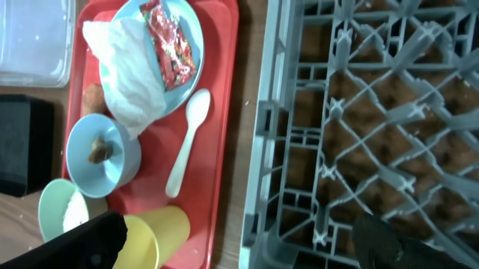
How far forward must the end effector still travel before its fingertips draw level with the yellow cup at <161, 232>? approx. 0.132 meters
Report the distance the small brown scrap at <98, 150> lies ahead of the fingertips along the gripper's heading. approx. 0.240 meters
What is the up/down distance the TCP must travel in the tool frame to align with the yellow cup at <161, 232>? 0.145 meters down
